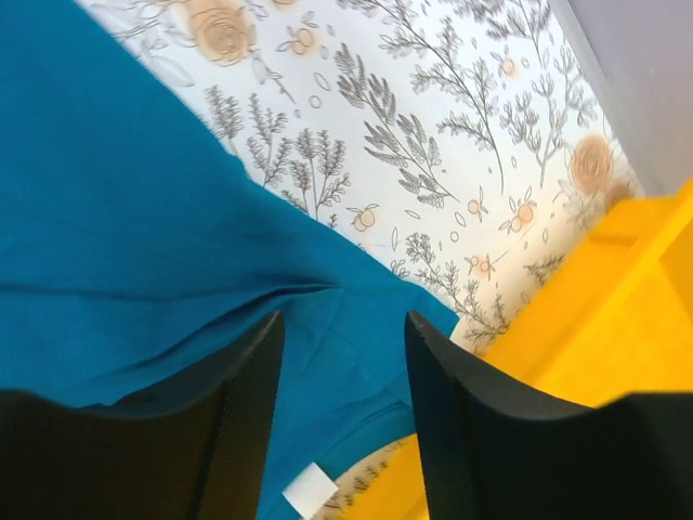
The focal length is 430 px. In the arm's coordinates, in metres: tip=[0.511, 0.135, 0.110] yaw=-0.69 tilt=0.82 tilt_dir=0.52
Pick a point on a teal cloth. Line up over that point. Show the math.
Teal cloth: at (145, 251)
Spot straight below the gripper: (292, 285)
Error right in the picture ≈ -0.069 m
Error up in the picture ≈ 0.019 m
Picture right, in the arm's axes = (cos(yaw), sin(yaw)) = (cos(-0.69), sin(-0.69)) = (0.771, -0.637)
Picture up, in the arm's axes = (-sin(yaw), cos(yaw)) = (0.637, 0.771)
Move = error right · picture right + error up · picture up = -0.069 · (0.771, -0.637) + 0.019 · (0.637, 0.771) = (-0.041, 0.059) m
Goal = tip + move = (0.511, 0.135) + (-0.041, 0.059) = (0.470, 0.194) m
Length of the move = √((-0.041)² + 0.059²) = 0.072 m
Already lined up (within 0.02 m)? 0.072 ≥ 0.02, so no
